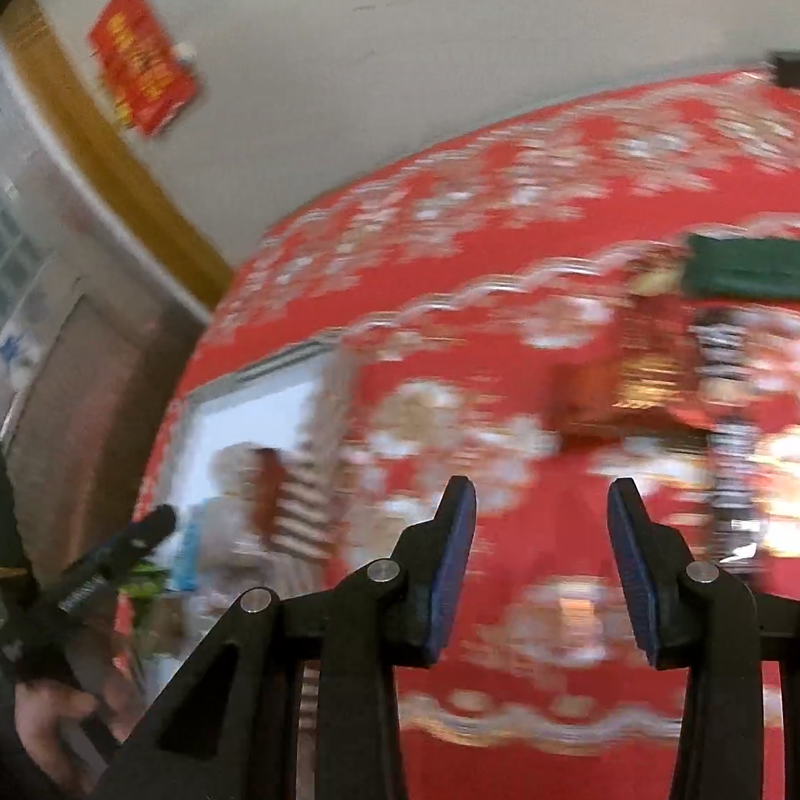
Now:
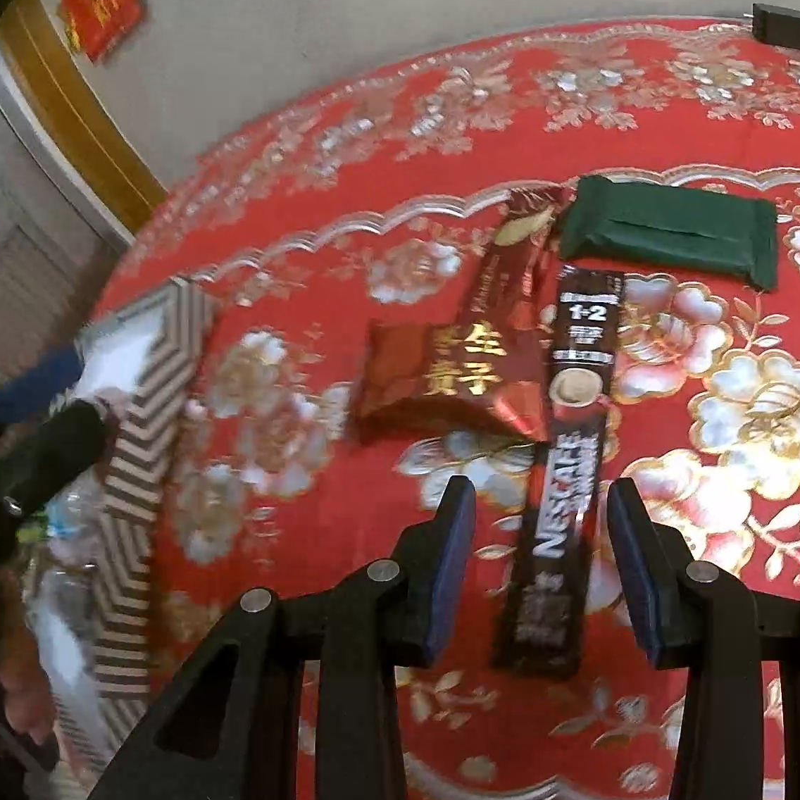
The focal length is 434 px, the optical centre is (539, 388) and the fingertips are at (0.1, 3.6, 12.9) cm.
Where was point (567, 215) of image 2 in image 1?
[686, 268]
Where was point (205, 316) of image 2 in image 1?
[353, 371]
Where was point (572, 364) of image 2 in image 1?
[718, 377]
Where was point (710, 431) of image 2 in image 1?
out of view
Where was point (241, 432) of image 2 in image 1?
[421, 467]
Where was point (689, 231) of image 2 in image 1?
[776, 272]
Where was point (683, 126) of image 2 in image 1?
[746, 182]
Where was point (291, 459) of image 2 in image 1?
[490, 482]
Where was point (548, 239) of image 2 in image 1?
[679, 289]
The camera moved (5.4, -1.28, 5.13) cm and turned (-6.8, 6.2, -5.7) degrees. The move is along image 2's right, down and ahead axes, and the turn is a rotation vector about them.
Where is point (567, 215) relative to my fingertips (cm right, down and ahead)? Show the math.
Match in image 1: (686, 268)
Lens distortion: too large to triangulate
Depth by eye ≈ 18.1 cm
Right of the camera ≈ 1.2 cm
Down from the camera ≈ -7.7 cm
Offset = (right, down, depth) − fingertips = (1.2, -7.7, 18.1) − (0.1, 3.6, 12.9) = (1.1, -11.3, 5.2) cm
If I closed now, would that point be between the fingertips? no
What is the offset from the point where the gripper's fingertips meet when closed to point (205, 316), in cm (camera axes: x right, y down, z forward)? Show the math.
Match in image 1: (353, 371)
Lens distortion: too large to triangulate
Depth by eye ≈ 20.8 cm
Right of the camera ≈ -20.7 cm
Down from the camera ≈ -4.5 cm
Offset = (right, down, depth) − fingertips = (-20.7, -4.5, 20.8) − (0.1, 3.6, 12.9) = (-20.8, -8.1, 7.9) cm
If I closed now, would that point be between the fingertips? no
